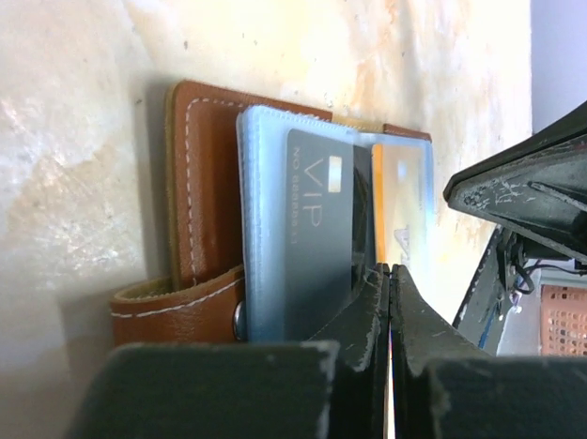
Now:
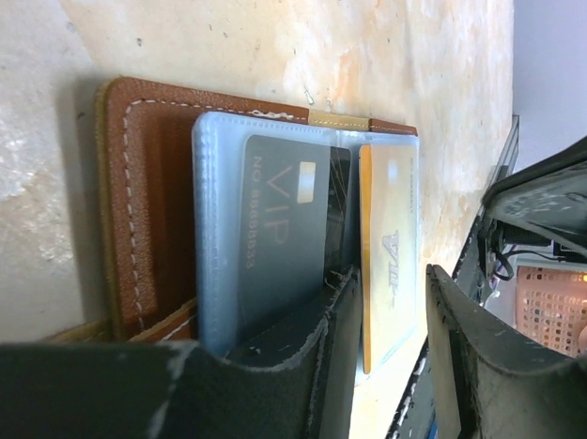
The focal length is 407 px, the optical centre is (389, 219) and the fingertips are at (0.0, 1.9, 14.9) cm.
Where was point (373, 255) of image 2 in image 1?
[387, 246]
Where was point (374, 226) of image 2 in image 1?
[386, 218]
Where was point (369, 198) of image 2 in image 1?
[381, 192]
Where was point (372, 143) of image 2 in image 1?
[384, 143]
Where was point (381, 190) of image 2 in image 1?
[392, 186]
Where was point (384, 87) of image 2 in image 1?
[399, 96]
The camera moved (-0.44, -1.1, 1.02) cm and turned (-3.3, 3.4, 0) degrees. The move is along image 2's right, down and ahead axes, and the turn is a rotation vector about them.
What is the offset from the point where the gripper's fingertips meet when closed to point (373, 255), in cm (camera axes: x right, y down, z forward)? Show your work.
Match in image 1: (387, 246)
Lens distortion: small
With the camera's turn undone = (387, 246) rotated by (3.3, -3.4, 0) degrees = (363, 223)
Parallax in y = 223 - 255 = -32 px
Pixels from centre = 223 - 219 = 4 px
Depth = (focal length × move down - pixels from centre × move ahead) / parallax = (407 × (-1.1) - 4 × 1.02) / (-32) = (-447.7 - 4.08) / (-32) = -451.78 / (-32) = 14.1 cm
Right of the camera = (x - centre x) × depth / focal length = (373 - 389) × 14.1 / 407 = -0.6 cm
Down from the camera = (y - centre y) × depth / focal length = (255 - 219) × 14.1 / 407 = 1.2 cm
Offset = (right, down, depth) - fingertips = (-0.6, 1.2, 14.1) - (0.0, 1.9, 14.9) = (-0.6, -0.7, -0.8) cm
Between the fingers? maybe
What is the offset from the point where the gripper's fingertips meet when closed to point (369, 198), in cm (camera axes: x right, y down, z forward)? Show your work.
Match in image 1: (381, 192)
Lens distortion: small
With the camera's turn undone = (381, 192) rotated by (3.3, -3.4, 0) degrees = (357, 168)
Parallax in y = 168 - 198 = -30 px
Pixels from centre = 168 - 219 = -51 px
Depth = (focal length × move down - pixels from centre × move ahead) / parallax = (407 × (-1.1) - (-51) × 1.02) / (-30) = (-447.7 - (-52.02)) / (-30) = -395.68 / (-30) = 13.2 cm
Right of the camera = (x - centre x) × depth / focal length = (369 - 389) × 13.2 / 407 = -0.6 cm
Down from the camera = (y - centre y) × depth / focal length = (198 - 219) × 13.2 / 407 = -0.7 cm
Offset = (right, down, depth) - fingertips = (-0.6, -0.7, 13.2) - (0.0, 1.9, 14.9) = (-0.6, -2.6, -1.7) cm
Between the fingers? no
